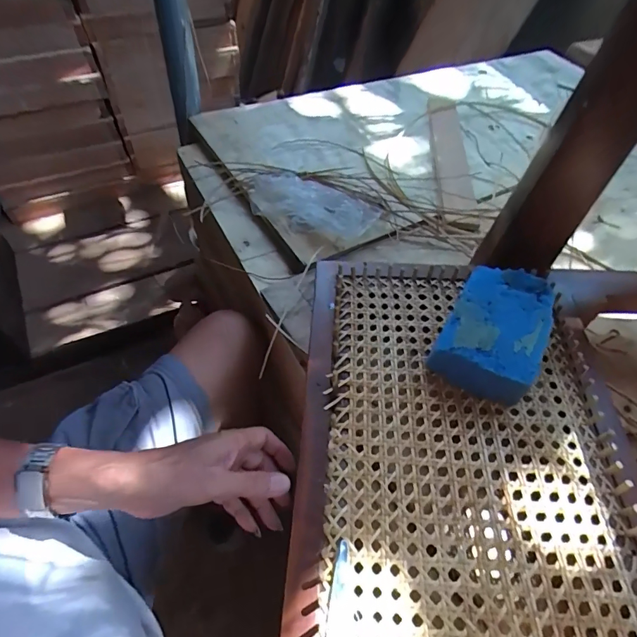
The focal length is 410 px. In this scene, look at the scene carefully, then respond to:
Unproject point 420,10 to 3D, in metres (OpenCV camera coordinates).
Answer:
(0.502, -1.513, 2.027)

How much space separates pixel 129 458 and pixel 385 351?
260 mm

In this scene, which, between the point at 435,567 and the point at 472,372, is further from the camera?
the point at 472,372

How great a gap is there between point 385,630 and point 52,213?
1.50m

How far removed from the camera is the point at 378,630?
29.4 centimetres

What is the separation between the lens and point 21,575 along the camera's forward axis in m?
0.30

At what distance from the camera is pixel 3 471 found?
12.29 inches

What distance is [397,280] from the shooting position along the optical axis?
500mm

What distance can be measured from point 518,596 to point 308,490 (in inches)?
6.88

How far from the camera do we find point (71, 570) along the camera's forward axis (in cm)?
35.4

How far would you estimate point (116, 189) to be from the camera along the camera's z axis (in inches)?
55.36

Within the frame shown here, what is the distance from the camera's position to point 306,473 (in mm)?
367

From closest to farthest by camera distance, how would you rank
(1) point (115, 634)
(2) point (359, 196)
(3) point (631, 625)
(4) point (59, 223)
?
(3) point (631, 625) → (1) point (115, 634) → (2) point (359, 196) → (4) point (59, 223)

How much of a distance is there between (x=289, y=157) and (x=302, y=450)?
52.3 cm

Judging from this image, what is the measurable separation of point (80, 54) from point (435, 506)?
1.30m

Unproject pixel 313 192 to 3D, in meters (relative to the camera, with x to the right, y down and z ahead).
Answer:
(-0.006, -0.172, 0.563)

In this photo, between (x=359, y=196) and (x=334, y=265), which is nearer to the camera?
(x=334, y=265)

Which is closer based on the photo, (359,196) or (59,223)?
(359,196)

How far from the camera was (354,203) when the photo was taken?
0.57 metres

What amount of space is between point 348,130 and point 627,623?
77.9cm

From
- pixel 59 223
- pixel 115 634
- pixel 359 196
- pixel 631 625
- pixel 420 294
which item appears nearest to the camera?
pixel 631 625

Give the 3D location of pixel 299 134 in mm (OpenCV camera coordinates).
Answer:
(-35, -331, 744)

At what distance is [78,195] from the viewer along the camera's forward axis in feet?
4.45
